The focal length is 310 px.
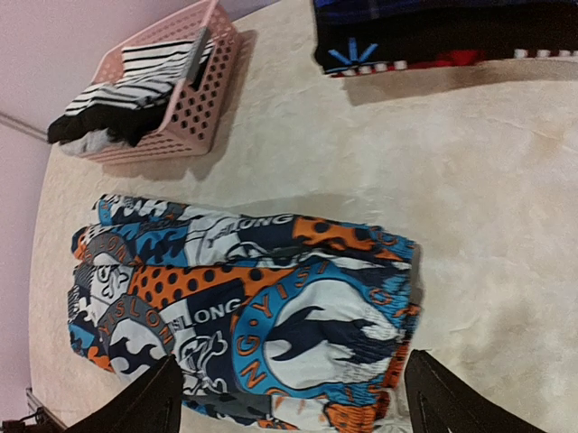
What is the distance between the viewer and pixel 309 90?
317 millimetres

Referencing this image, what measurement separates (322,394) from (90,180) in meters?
0.547

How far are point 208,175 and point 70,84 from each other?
49.7 centimetres

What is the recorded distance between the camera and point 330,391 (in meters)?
0.187

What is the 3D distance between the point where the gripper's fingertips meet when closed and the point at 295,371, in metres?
0.109

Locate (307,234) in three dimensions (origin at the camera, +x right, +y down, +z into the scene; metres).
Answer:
(0.012, 0.014, 0.216)

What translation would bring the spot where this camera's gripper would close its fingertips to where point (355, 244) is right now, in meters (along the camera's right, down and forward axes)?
(0.043, -0.033, 0.114)

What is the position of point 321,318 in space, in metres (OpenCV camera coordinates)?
(0.023, 0.074, 0.213)

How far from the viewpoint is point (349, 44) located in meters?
0.223

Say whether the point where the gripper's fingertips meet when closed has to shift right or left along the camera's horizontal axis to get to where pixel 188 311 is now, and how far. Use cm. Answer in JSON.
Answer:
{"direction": "left", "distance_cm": 9.8}

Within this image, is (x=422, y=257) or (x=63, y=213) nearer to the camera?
(x=422, y=257)

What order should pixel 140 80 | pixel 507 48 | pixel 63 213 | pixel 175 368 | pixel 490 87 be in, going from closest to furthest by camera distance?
1. pixel 175 368
2. pixel 507 48
3. pixel 490 87
4. pixel 140 80
5. pixel 63 213

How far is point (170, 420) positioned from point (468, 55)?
316 mm

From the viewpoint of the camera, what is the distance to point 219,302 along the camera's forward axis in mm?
265

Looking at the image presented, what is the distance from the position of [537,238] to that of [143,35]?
1.875 ft

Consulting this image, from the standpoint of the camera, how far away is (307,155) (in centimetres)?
29.8

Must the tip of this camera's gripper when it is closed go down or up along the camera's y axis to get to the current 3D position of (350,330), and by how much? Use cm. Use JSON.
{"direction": "down", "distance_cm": 2.7}

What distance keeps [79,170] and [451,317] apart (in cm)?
68.8

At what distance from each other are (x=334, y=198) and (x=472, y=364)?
18.6 cm

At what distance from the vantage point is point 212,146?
0.361 metres

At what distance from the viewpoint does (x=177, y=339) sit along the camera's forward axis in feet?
0.891

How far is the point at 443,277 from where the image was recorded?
0.713 feet

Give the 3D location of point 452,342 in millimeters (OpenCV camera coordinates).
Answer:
(124, 98, 202)

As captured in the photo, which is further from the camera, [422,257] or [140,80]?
[140,80]

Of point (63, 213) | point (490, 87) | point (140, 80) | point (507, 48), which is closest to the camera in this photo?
point (507, 48)

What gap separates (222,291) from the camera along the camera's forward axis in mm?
269

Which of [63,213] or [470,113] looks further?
[63,213]
